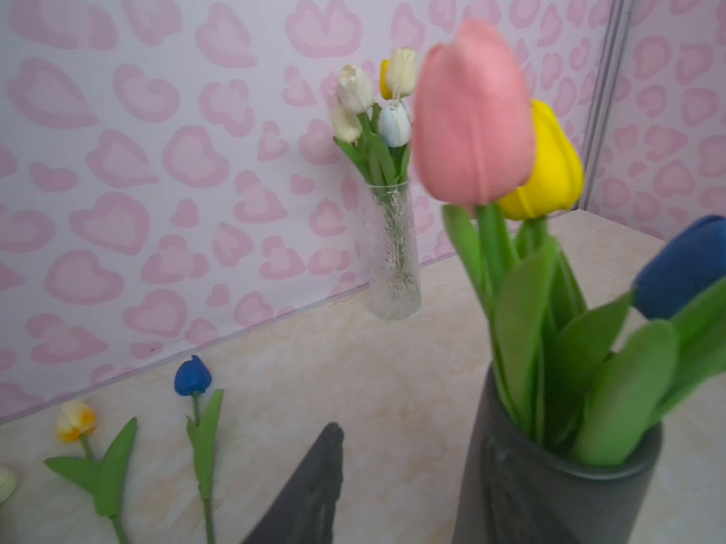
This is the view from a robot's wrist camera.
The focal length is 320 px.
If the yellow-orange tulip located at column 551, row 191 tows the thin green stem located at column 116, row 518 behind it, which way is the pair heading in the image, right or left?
right
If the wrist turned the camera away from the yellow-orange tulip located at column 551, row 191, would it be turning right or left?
left
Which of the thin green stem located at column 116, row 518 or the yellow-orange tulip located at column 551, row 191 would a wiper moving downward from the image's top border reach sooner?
the yellow-orange tulip
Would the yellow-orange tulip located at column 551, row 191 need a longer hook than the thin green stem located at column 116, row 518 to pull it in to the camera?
no
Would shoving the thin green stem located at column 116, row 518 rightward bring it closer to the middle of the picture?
yes
